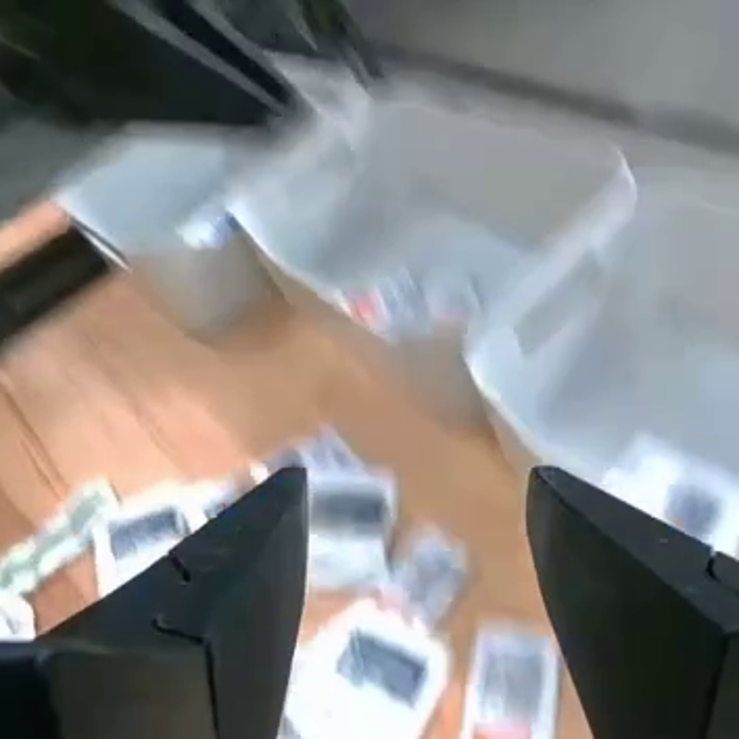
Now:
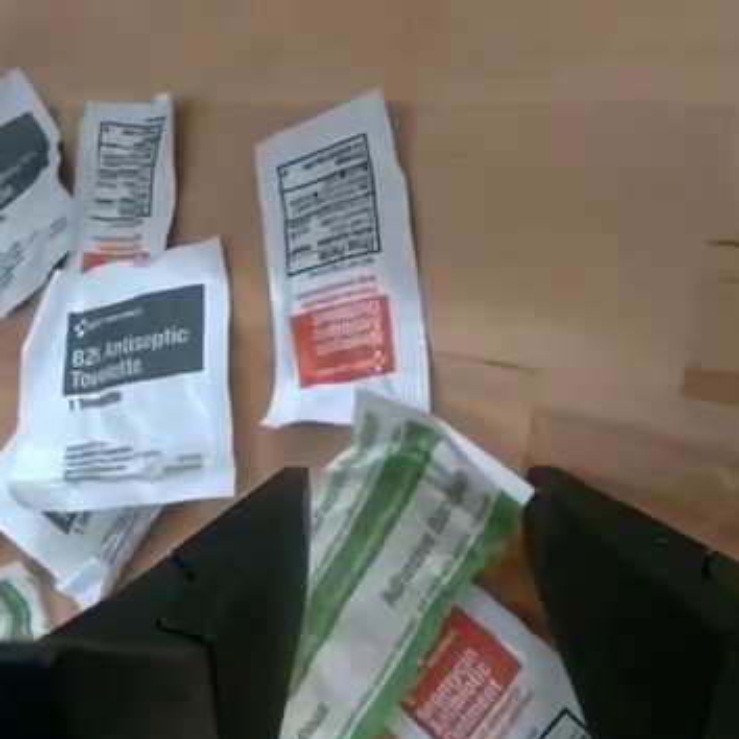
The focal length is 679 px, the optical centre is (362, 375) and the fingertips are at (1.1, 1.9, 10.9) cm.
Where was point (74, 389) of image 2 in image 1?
[342, 672]
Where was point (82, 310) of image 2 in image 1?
[365, 631]
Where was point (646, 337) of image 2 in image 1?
out of view
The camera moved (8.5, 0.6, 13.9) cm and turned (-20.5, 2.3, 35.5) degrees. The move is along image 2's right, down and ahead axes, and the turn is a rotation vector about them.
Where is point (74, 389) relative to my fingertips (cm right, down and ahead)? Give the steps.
Match in image 1: (342, 672)
Lens distortion: small
Without the rotation = (342, 672) rotated by (20.5, -2.3, -35.5) degrees = (411, 394)
Disparity in x = 411 - 74 = 337 px
Pixels from centre = 411 - 362 = 49 px
Depth = (focal length · move right - pixels from centre · move ahead) / disparity = (679 · 8.5 - 49 · 13.9) / 337 = (5771.5 - 681.1) / 337 = 5090.4 / 337 = 15.1 cm
Right of the camera = (x - centre x) · depth / focal length = (74 - 362) · 15.1 / 679 = -6.4 cm
Down from the camera = (y - centre y) · depth / focal length = (389 - 375) · 15.1 / 679 = 0.3 cm
Offset = (right, down, depth) - fingertips = (-6.4, 0.3, 15.1) - (1.1, 1.9, 10.9) = (-7.5, -1.6, 4.2) cm
Would the fingertips close on that exact spot? no
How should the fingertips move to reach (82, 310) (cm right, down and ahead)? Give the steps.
Match in image 1: (365, 631)
Lens distortion: small
Without the rotation = (365, 631) rotated by (20.5, -2.3, -35.5) degrees = (408, 353)
Disparity in x = 408 - 82 = 326 px
Pixels from centre = 408 - 362 = 46 px
Depth = (focal length · move right - pixels from centre · move ahead) / disparity = (679 · 8.5 - 46 · 13.9) / 326 = (5771.5 - 639.4) / 326 = 5132.1 / 326 = 15.7 cm
Right of the camera = (x - centre x) · depth / focal length = (82 - 362) · 15.7 / 679 = -6.5 cm
Down from the camera = (y - centre y) · depth / focal length = (310 - 375) · 15.7 / 679 = -1.5 cm
Offset = (right, down, depth) - fingertips = (-6.5, -1.5, 15.7) - (1.1, 1.9, 10.9) = (-7.6, -3.4, 4.8) cm
Would the fingertips close on that exact spot? no
